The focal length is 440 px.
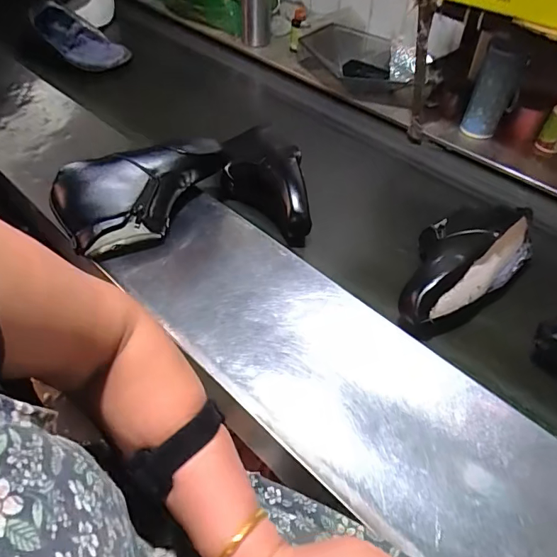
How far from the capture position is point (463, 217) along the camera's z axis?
739 mm

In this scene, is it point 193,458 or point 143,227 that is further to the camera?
point 143,227

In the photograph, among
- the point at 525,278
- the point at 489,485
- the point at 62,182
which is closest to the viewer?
the point at 489,485

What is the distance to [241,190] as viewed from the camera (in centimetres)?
82.5

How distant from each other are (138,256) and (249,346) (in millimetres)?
232

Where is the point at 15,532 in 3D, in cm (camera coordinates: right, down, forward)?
(-10.4, 10.1, 17.6)

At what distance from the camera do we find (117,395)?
1.048 feet

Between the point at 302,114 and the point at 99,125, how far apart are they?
1.428 feet

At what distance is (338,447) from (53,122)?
866mm

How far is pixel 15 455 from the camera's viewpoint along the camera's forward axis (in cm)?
19.2

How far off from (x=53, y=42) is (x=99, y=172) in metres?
0.673

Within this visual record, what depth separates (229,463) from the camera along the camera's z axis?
0.333m

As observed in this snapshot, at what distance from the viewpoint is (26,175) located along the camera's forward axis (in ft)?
2.596

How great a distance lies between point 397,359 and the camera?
0.569m

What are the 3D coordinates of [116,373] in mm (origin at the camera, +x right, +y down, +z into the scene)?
(-118, 69, 323)

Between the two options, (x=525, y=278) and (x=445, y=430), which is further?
(x=525, y=278)

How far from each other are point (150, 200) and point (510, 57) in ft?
2.359

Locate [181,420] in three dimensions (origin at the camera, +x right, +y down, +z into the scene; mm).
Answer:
(-72, 105, 329)

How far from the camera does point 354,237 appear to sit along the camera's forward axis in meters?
0.849

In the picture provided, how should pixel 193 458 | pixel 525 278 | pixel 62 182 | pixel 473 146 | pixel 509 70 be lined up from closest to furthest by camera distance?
pixel 193 458
pixel 62 182
pixel 525 278
pixel 509 70
pixel 473 146

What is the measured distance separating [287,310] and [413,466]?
0.250m

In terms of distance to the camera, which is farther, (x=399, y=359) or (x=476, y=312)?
(x=476, y=312)

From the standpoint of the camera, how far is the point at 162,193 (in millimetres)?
687
